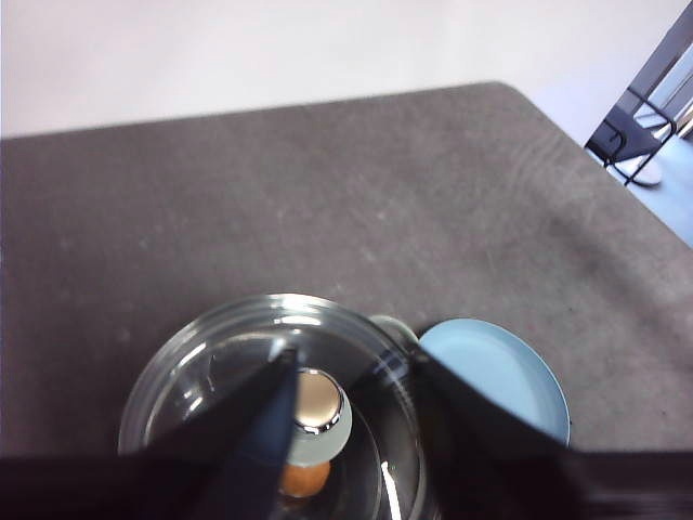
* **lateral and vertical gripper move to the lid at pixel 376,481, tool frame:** 18 millimetres to the right, 253 millimetres down
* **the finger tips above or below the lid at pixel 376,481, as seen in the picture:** above
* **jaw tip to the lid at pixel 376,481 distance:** 333 millimetres
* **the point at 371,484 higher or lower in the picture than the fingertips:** lower
